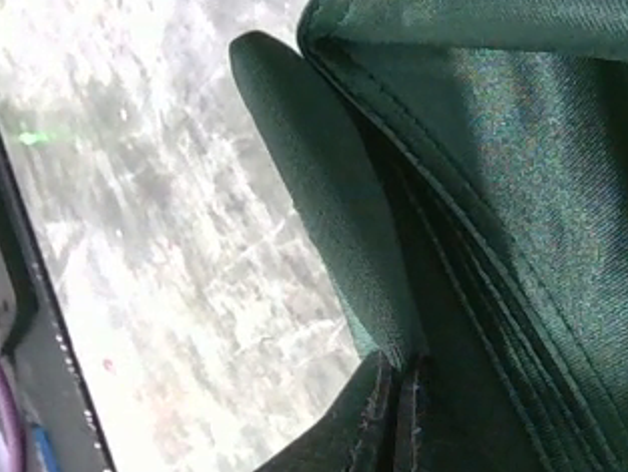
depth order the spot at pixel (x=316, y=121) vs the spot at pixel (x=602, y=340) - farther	the spot at pixel (x=316, y=121)
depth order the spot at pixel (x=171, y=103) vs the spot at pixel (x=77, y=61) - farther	the spot at pixel (x=77, y=61)
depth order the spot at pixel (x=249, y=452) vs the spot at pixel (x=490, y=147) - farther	the spot at pixel (x=249, y=452)
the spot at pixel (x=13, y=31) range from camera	37.1 cm
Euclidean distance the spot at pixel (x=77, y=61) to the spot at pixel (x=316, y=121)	19.4 cm
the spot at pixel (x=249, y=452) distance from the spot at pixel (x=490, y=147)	14.2 cm
